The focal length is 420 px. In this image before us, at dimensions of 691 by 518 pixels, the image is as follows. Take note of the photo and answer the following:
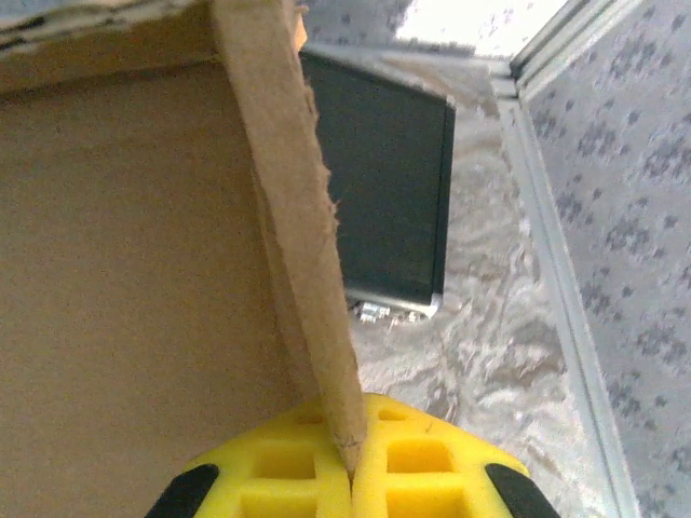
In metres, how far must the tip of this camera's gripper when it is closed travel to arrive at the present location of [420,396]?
0.299

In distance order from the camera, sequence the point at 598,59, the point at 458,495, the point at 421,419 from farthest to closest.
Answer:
the point at 598,59, the point at 421,419, the point at 458,495

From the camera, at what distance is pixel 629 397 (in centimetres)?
46.1

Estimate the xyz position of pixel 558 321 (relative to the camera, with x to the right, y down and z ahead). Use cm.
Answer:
(22.2, 6.5, 44.0)

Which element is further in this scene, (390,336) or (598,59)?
(598,59)

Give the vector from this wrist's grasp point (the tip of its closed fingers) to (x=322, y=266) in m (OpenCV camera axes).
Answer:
(-0.005, -0.034, -0.034)

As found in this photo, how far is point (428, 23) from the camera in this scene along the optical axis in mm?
460

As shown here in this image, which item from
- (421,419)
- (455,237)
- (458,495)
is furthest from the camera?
(455,237)

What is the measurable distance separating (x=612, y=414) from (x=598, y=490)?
10.0cm

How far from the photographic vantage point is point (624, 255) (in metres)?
0.456

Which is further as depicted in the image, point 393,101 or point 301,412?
point 393,101

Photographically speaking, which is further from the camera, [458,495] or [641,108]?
[641,108]

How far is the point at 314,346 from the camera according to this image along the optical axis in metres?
0.063

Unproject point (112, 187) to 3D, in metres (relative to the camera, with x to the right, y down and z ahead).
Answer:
(-0.067, -0.021, 0.119)

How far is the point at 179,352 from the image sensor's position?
12.4 cm

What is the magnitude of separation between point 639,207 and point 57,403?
51.1 cm

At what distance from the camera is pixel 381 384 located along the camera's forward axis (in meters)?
0.365

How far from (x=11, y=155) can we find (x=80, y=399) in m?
0.074

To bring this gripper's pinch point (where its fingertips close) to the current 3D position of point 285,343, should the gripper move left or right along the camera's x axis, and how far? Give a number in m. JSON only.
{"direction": "left", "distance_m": 0.019}

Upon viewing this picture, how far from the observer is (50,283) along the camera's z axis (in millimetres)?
122

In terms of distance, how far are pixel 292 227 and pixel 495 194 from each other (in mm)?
436

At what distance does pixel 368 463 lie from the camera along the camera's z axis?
0.064 m

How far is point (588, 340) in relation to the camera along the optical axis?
47.6 centimetres

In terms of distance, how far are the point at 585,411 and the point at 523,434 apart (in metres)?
0.097

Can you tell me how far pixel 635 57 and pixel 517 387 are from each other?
14.09 inches

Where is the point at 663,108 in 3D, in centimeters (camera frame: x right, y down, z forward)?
(30.9, -14.8, 40.8)

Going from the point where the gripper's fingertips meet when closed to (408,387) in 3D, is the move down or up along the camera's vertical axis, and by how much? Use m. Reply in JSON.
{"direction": "down", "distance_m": 0.078}
